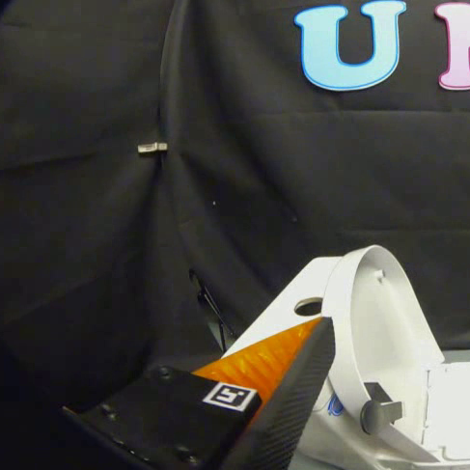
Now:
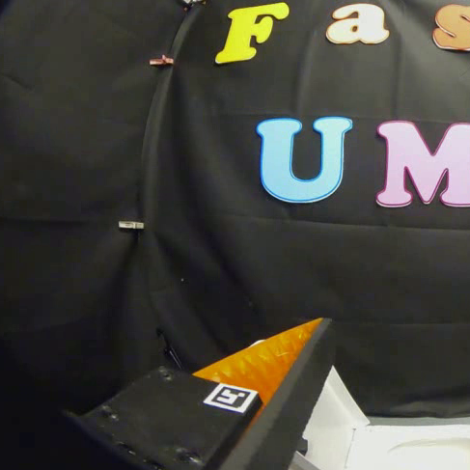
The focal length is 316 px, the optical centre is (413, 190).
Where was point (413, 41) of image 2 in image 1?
out of view
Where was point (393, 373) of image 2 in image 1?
[465, 293]
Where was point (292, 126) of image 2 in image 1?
[337, 13]
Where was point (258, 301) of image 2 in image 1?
[303, 214]
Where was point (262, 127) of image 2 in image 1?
[302, 17]
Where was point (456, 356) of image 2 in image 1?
out of view
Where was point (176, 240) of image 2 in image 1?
[205, 156]
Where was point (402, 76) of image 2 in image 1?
out of view
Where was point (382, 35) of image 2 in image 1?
out of view
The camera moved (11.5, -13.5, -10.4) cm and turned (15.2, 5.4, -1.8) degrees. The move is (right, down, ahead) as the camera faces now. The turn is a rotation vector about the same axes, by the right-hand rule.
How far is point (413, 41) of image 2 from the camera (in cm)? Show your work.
Same point in image 1: out of view, so can't triangulate
Depth ≈ 105.1 cm
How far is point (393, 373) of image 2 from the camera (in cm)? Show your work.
Same point in image 1: (465, 293)
Lens distortion: too large to triangulate
Depth ≈ 96.2 cm
